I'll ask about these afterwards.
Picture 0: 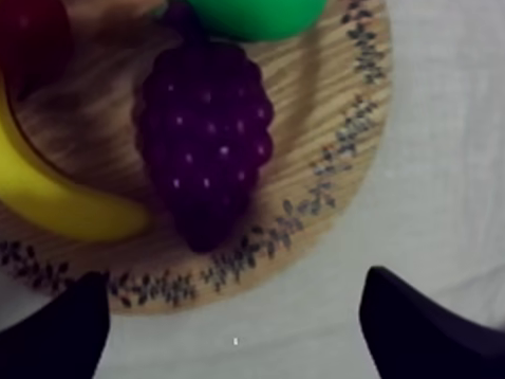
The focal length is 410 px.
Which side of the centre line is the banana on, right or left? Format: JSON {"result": "left"}
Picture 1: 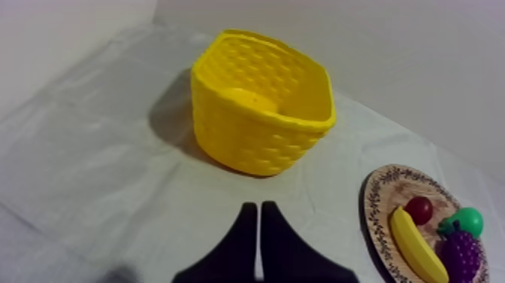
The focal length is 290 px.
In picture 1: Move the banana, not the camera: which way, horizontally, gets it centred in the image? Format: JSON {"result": "left"}
